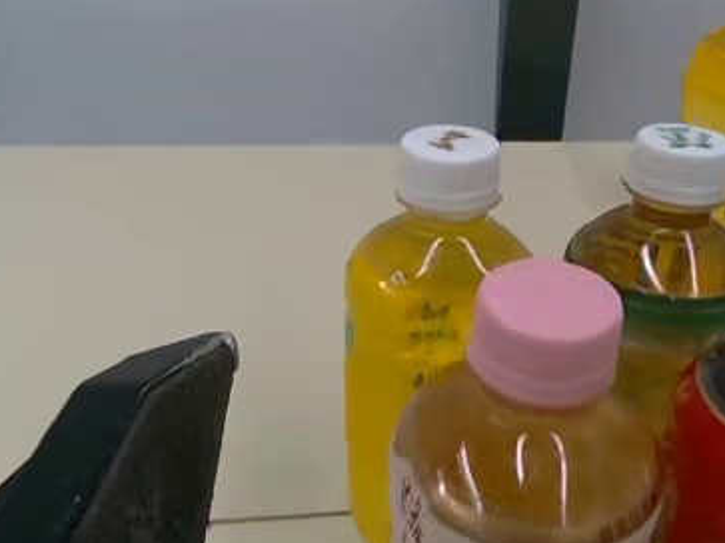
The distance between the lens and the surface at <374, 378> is 0.240 meters.
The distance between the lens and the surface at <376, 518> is 0.275 meters.
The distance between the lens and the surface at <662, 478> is 0.169 meters.
